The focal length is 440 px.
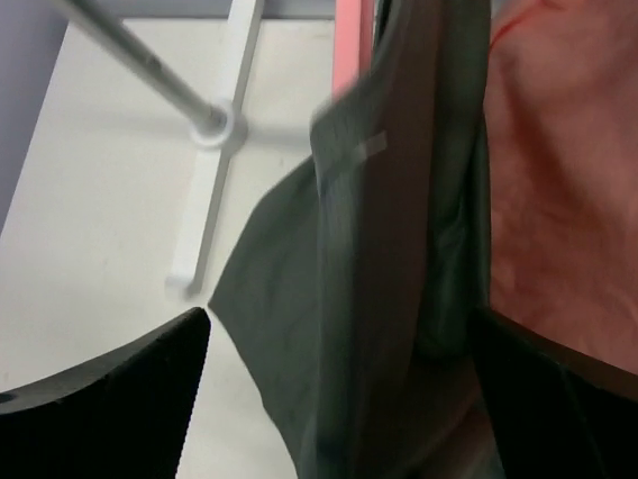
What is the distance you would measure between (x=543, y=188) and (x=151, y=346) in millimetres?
272

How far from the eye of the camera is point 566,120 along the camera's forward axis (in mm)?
267

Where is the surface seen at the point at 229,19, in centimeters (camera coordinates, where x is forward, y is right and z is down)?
(50.7, -10.0, -24.6)

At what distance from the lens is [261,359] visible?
0.432 meters

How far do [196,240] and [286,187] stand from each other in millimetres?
109

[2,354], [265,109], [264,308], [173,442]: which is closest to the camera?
[173,442]

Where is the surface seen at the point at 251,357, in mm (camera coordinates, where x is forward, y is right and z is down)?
(435, -67, 116)

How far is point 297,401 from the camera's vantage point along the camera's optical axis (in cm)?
41.0

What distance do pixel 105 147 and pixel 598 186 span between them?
1.754 feet

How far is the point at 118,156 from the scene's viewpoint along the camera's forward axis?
548 mm

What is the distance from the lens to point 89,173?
1.829 ft

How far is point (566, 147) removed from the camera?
262mm

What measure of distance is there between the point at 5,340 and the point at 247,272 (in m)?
0.334

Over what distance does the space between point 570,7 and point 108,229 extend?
1.664ft

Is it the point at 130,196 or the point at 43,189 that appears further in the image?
the point at 43,189

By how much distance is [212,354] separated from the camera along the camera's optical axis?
45.1 centimetres

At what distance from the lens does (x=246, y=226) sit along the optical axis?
0.465 metres

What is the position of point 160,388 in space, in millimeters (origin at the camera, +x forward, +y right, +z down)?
(114, -41, 38)

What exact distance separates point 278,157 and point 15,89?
410 millimetres

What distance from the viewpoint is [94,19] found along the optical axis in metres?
0.315

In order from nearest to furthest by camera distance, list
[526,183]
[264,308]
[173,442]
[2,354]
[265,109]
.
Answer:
[173,442] → [526,183] → [264,308] → [265,109] → [2,354]

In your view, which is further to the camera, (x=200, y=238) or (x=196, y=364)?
(x=200, y=238)

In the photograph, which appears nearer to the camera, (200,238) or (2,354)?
(200,238)
